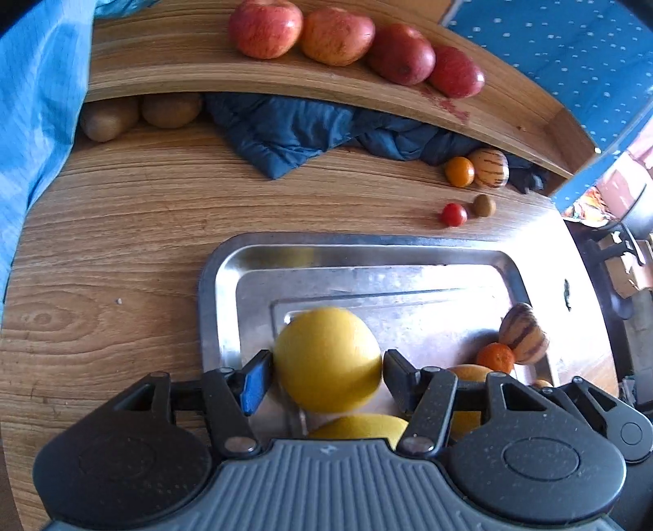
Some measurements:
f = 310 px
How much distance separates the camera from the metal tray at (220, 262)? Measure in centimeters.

~17.4 cm

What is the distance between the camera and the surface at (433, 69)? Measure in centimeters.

~22.8 cm

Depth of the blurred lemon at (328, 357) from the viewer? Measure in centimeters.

~12.5 cm

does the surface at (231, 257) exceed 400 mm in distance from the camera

no

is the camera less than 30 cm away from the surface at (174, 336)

yes

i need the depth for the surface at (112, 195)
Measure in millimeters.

~179 mm

